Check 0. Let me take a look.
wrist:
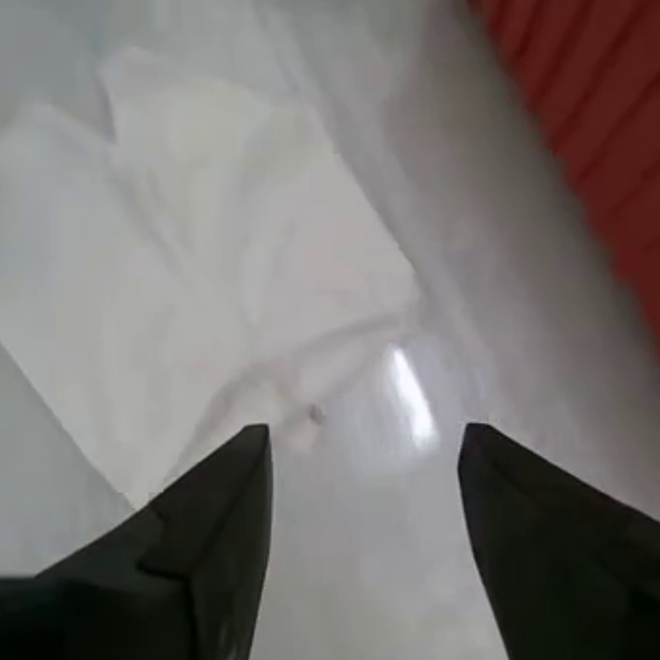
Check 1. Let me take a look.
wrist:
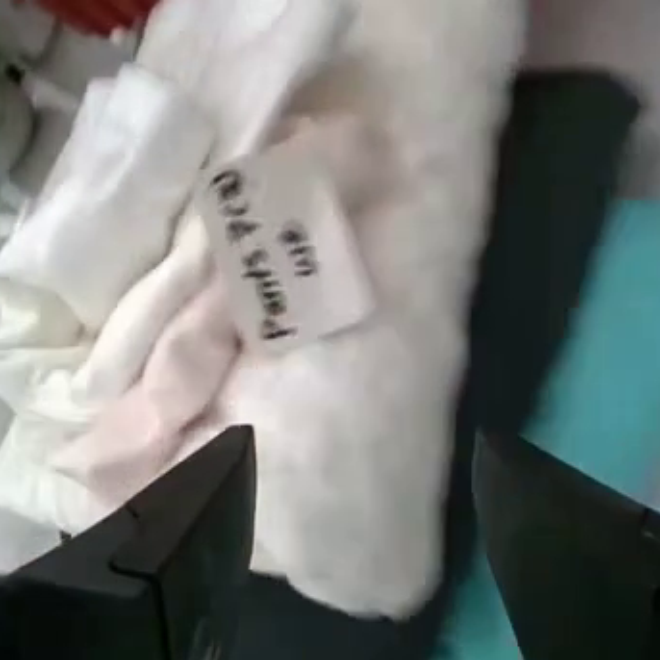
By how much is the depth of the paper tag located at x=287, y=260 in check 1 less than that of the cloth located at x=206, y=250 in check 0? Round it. 27 cm.
